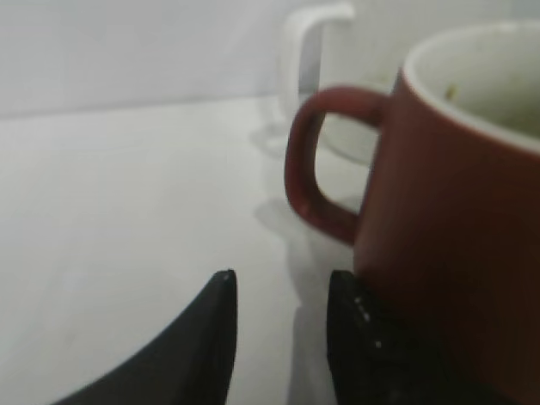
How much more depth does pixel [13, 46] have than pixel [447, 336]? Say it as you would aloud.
Sixteen centimetres.

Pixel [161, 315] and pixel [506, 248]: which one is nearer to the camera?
Pixel [506, 248].

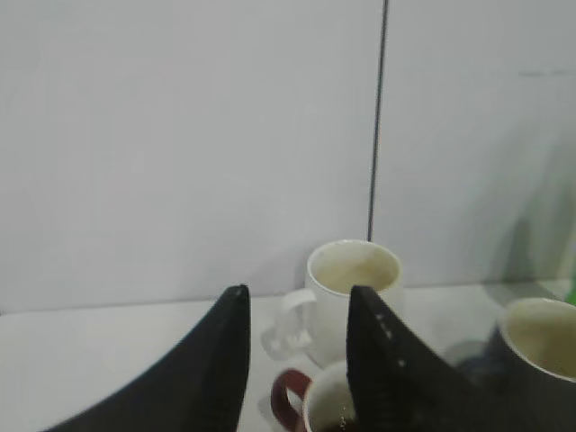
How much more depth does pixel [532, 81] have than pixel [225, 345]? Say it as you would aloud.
Thirty centimetres.

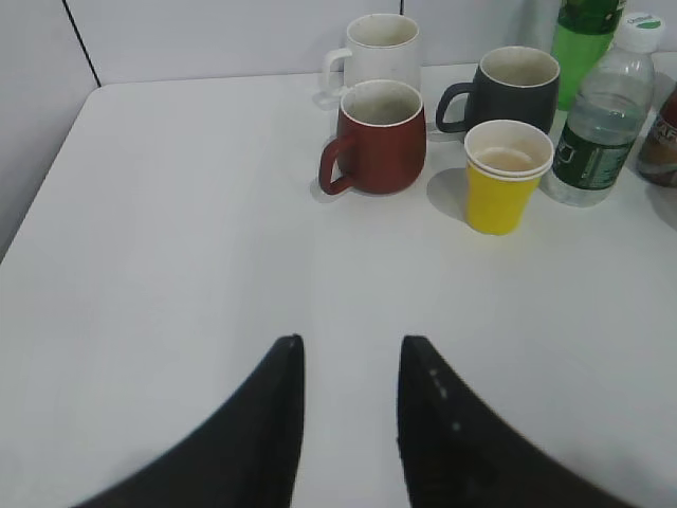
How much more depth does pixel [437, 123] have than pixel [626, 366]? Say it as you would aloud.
Seventeen centimetres.

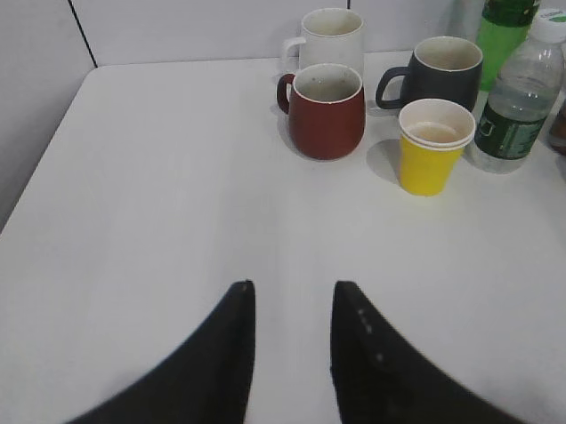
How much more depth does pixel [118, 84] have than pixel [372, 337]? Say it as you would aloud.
Fifty-four centimetres.

